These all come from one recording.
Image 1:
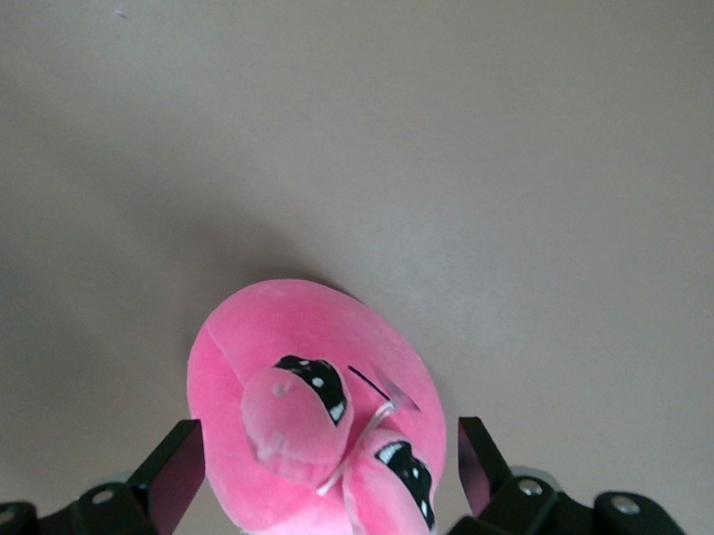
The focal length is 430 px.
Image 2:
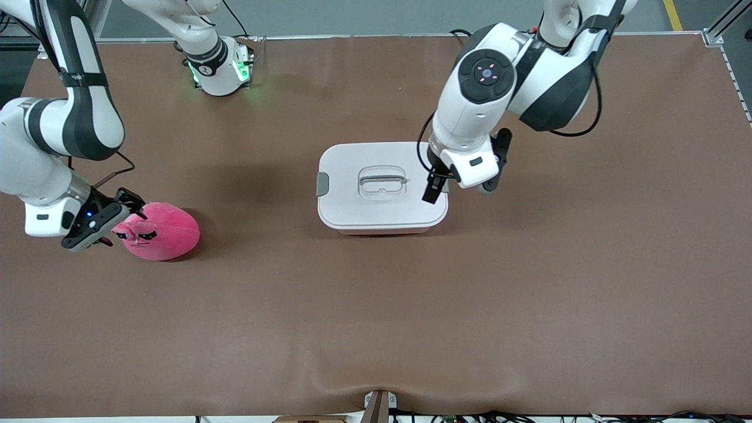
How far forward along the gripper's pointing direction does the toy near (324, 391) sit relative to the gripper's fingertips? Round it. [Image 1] 2 cm
